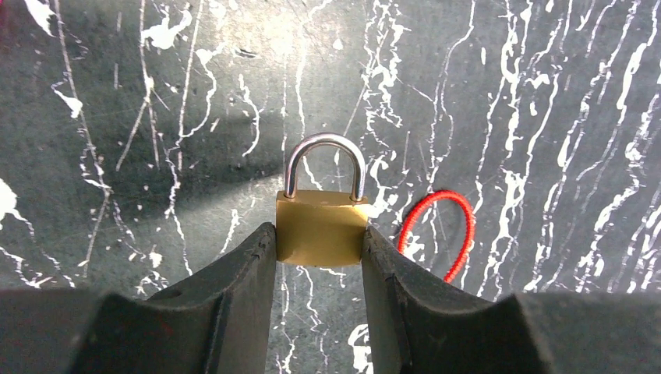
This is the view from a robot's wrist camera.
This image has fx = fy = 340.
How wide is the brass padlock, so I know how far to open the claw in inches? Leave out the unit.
1.4
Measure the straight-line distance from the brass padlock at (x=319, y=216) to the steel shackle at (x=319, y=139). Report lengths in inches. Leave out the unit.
1.2
